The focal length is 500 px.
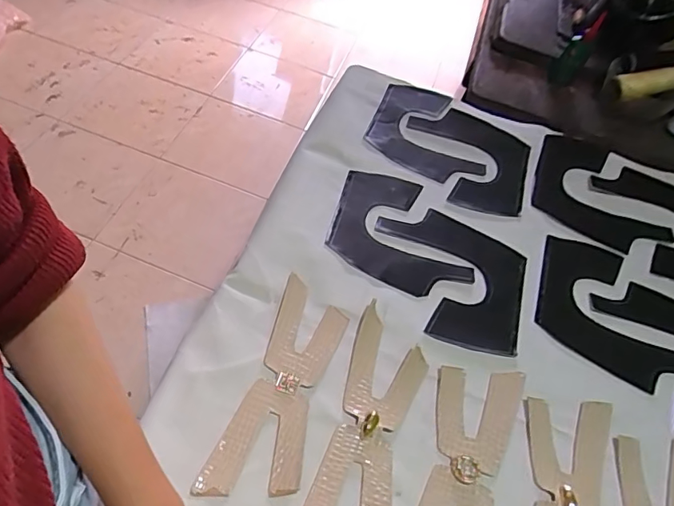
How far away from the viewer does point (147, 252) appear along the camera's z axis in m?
1.37

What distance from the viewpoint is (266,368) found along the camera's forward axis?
489mm

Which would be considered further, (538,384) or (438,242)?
(438,242)

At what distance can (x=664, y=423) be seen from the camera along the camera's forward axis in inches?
22.12

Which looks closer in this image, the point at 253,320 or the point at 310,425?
the point at 310,425

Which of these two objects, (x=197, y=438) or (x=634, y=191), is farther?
(x=634, y=191)

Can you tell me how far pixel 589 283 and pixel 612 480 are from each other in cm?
23.4

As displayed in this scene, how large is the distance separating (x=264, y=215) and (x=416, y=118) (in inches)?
12.37

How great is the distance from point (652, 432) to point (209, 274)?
42.09 inches

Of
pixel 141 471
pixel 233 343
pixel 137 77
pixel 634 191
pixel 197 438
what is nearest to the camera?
pixel 141 471

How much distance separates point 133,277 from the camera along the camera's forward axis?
133.1cm

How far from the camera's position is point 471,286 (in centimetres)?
61.8

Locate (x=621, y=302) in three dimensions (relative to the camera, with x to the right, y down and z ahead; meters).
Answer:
(0.326, 0.058, 0.652)

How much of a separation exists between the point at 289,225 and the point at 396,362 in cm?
20.1

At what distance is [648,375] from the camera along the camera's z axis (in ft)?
1.94

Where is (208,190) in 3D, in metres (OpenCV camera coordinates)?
(-0.428, -0.204, 1.598)

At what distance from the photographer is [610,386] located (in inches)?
22.55

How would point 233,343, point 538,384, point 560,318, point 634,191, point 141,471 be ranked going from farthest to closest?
point 634,191 → point 560,318 → point 538,384 → point 233,343 → point 141,471

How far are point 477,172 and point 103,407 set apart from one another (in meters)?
0.60

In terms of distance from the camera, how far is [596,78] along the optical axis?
0.94 meters

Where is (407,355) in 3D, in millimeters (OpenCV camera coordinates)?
(69, 106, 535)

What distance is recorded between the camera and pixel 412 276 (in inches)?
23.86

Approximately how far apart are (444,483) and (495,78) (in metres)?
0.69
